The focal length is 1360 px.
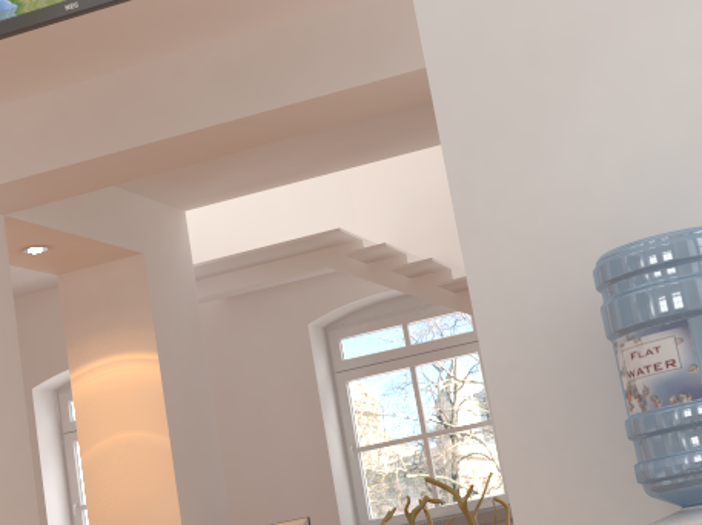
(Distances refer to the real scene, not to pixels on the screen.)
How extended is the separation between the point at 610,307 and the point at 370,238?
748cm

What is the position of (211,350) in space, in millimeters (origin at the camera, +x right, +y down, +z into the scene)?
(-1076, 682, 10730)

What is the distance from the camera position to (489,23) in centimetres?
350

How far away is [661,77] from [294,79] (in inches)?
128

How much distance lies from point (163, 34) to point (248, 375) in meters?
4.65

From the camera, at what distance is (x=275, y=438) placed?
10448 millimetres

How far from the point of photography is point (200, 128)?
6532mm

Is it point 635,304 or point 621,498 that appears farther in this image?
point 621,498

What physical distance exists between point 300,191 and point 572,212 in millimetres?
7355

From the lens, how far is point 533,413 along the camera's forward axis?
10.9ft

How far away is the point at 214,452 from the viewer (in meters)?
9.17

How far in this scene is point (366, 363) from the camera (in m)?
10.6

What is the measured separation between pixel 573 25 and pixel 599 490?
3.82ft

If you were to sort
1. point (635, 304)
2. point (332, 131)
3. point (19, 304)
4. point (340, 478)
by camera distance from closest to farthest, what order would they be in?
point (635, 304), point (332, 131), point (340, 478), point (19, 304)

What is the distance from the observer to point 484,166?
345 cm

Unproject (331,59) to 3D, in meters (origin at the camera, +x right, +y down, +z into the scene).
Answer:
(-0.09, -0.95, 6.34)

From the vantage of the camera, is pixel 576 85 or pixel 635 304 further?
pixel 576 85

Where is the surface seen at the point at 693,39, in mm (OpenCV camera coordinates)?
(849, -554, 3309)

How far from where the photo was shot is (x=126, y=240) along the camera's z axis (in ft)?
28.5

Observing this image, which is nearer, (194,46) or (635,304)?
(635,304)

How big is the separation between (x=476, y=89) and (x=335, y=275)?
23.0 ft

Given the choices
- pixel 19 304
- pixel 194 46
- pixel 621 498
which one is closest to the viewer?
pixel 621 498

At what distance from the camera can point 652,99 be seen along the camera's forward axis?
333 centimetres
